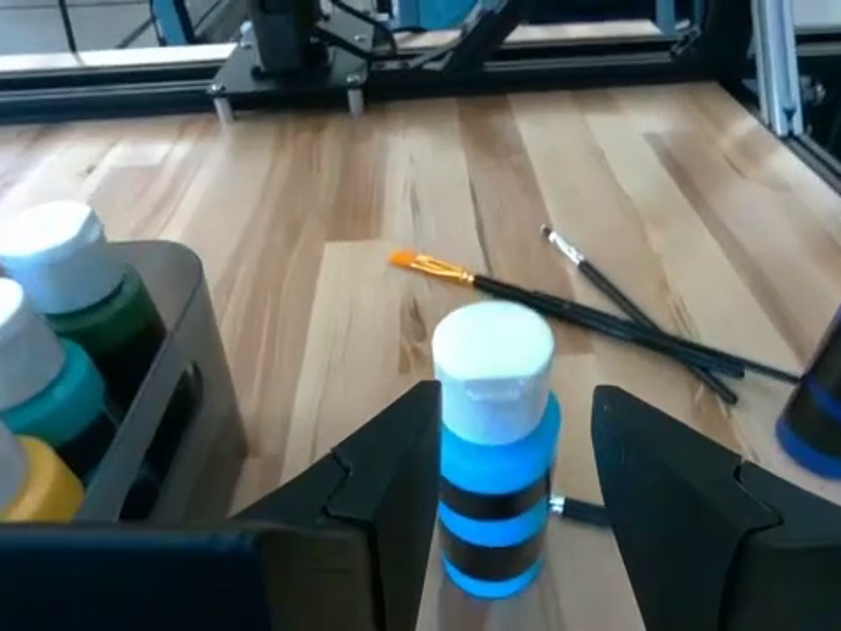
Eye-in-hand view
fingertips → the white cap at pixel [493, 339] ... 2cm
